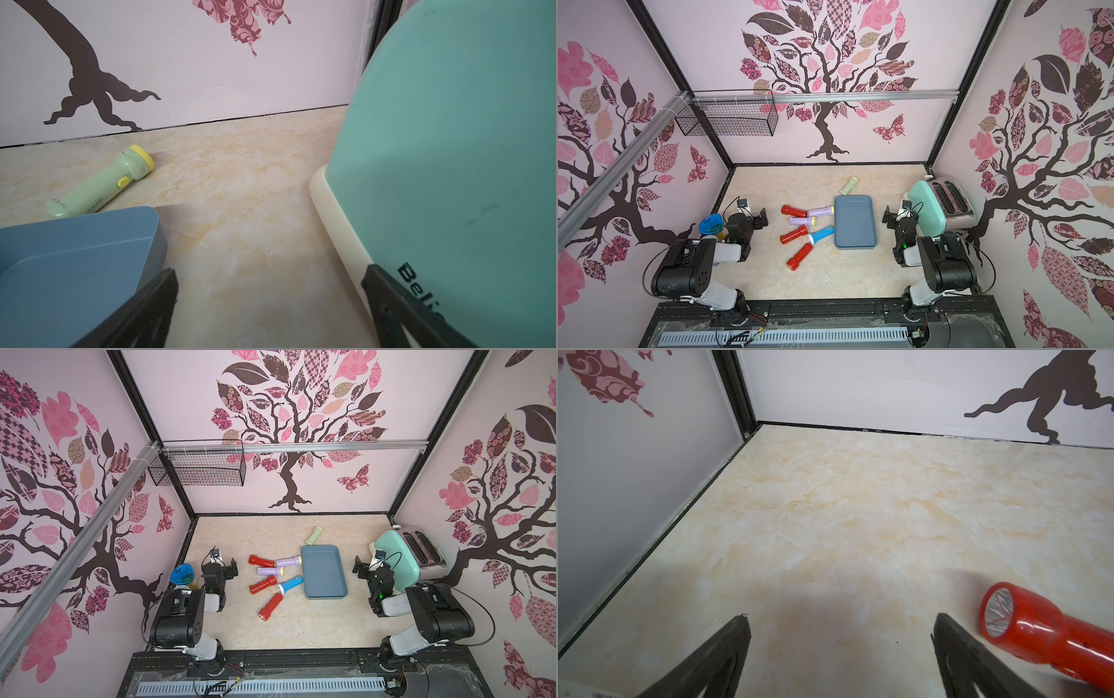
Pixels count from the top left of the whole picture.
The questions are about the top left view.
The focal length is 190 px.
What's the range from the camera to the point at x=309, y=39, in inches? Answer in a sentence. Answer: Measured from the camera, the point at x=309, y=39 is 16.6 inches away.
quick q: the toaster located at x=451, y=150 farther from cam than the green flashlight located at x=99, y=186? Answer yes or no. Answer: no
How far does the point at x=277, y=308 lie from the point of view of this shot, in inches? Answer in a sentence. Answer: In camera coordinates, the point at x=277, y=308 has a depth of 6.7 inches.
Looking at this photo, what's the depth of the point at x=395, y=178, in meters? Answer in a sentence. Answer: Looking through the camera, the point at x=395, y=178 is about 0.121 meters away.
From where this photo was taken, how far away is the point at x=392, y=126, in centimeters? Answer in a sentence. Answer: Measured from the camera, the point at x=392, y=126 is 12.0 centimeters away.
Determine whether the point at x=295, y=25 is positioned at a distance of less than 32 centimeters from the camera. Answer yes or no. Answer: no
